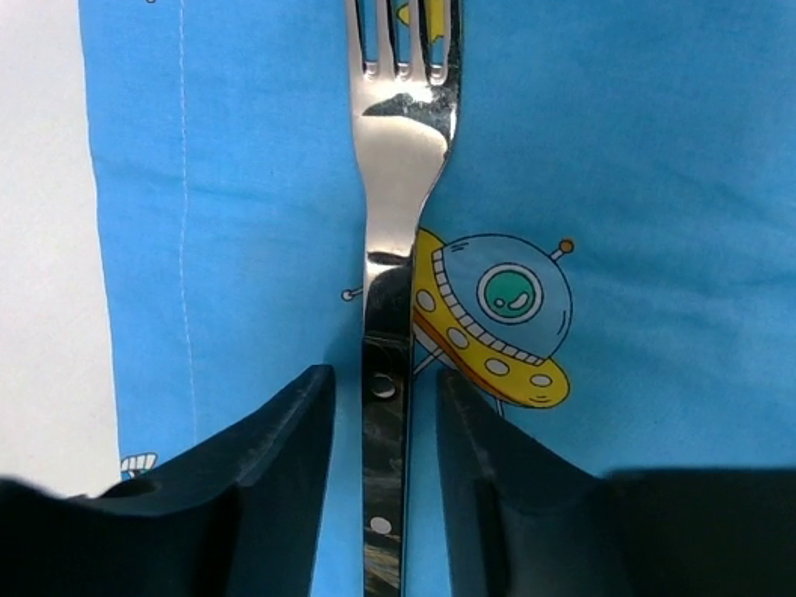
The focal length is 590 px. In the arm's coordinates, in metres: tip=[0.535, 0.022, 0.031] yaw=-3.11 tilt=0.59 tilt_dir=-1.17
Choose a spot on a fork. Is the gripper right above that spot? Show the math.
Fork: at (404, 101)
Where the gripper would land: (384, 381)
Error right in the image ≈ 0.006 m
Error up in the image ≈ 0.066 m
Image right, in the arm's axes = (cos(yaw), sin(yaw)) = (cos(-3.11), sin(-3.11)) = (-1.000, -0.032)
Image up, in the arm's axes = (-sin(yaw), cos(yaw)) = (0.032, -1.000)
Move = error right · image right + error up · image up = 0.006 · (-1.000, -0.032) + 0.066 · (0.032, -1.000) = (-0.004, -0.066) m
Target = tip + move = (0.535, 0.022) + (-0.004, -0.066) = (0.531, -0.044) m
Length of the move = √((-0.004)² + (-0.066)²) = 0.066 m
Lined up (within 0.02 m)? 0.066 ≥ 0.02, so no
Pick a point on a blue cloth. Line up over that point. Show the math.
Blue cloth: at (679, 109)
Where the gripper would land: (384, 381)
Error right in the image ≈ 0.059 m
Error up in the image ≈ 0.065 m
Image right, in the arm's axes = (cos(yaw), sin(yaw)) = (cos(-3.11), sin(-3.11)) = (-1.000, -0.032)
Image up, in the arm's axes = (-sin(yaw), cos(yaw)) = (0.032, -1.000)
Move = error right · image right + error up · image up = 0.059 · (-1.000, -0.032) + 0.065 · (0.032, -1.000) = (-0.057, -0.067) m
Target = tip + move = (0.535, 0.022) + (-0.057, -0.067) = (0.478, -0.045) m
Length of the move = √((-0.057)² + (-0.067)²) = 0.088 m
Already lined up (within 0.02 m)? 0.088 ≥ 0.02, so no
